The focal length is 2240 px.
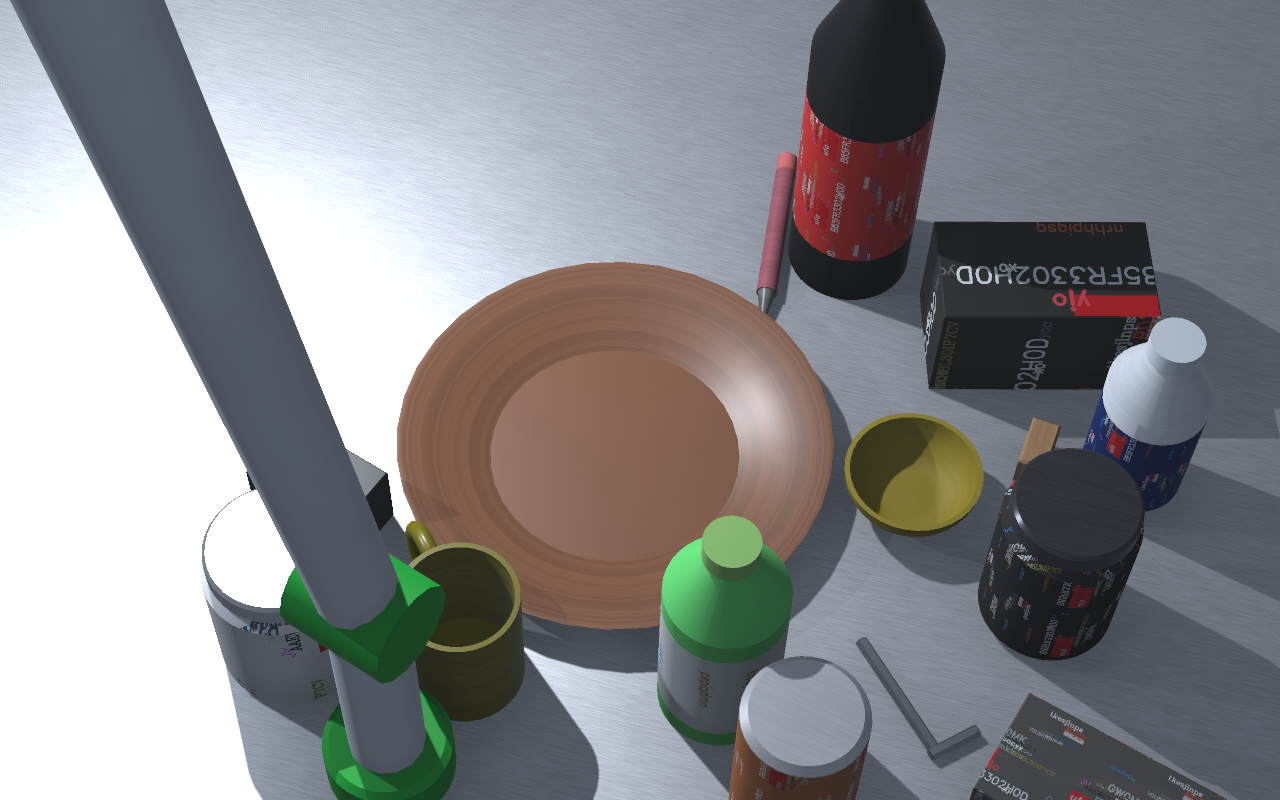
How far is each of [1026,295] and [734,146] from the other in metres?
0.25

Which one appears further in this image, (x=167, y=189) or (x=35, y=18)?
(x=167, y=189)

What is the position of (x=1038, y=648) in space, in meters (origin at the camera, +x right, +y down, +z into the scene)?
(0.221, 0.138, 1.245)

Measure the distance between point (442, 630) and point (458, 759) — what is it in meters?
0.08

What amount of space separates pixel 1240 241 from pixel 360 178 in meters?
0.56

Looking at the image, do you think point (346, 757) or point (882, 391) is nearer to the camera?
point (346, 757)

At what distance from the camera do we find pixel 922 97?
4.117 ft

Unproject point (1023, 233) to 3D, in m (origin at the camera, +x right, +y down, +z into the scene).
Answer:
(0.228, -0.099, 1.335)

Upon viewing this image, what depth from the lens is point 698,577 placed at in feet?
3.70

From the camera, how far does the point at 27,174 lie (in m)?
1.45

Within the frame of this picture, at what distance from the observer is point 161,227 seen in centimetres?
72.7

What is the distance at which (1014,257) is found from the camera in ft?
4.35

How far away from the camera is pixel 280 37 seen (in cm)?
151.5

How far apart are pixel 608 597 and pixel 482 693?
9.7 cm

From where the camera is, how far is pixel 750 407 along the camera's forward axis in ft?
4.41

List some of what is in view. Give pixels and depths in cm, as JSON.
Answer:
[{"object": "jar", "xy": [1061, 553], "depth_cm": 116.9}, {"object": "hex key", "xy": [910, 711], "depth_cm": 123.5}]

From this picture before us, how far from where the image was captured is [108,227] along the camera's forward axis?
142.2 centimetres
